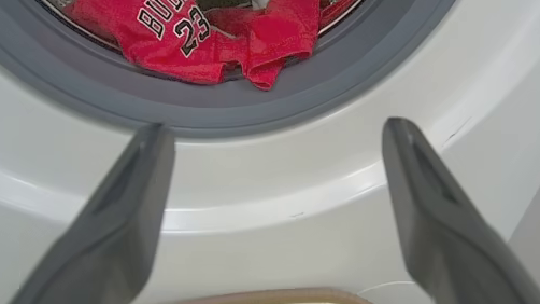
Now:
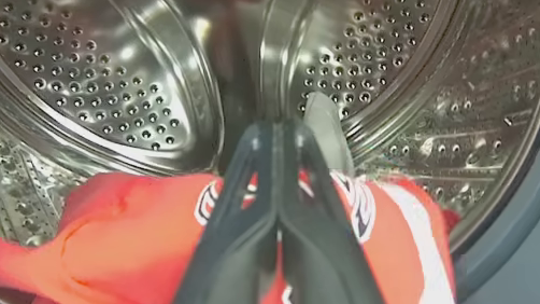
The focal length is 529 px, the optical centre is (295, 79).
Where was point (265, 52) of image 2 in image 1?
out of view
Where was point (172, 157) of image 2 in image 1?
out of view
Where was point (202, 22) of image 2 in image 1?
out of view
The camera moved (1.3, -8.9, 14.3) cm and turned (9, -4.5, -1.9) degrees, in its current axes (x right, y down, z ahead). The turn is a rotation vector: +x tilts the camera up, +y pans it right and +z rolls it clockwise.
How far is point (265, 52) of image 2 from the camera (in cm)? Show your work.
Same point in image 1: out of view, so can't triangulate
Estimated depth ≈ 47.8 cm
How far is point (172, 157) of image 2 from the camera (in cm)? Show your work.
Same point in image 1: out of view, so can't triangulate
Estimated depth ≈ 52.0 cm
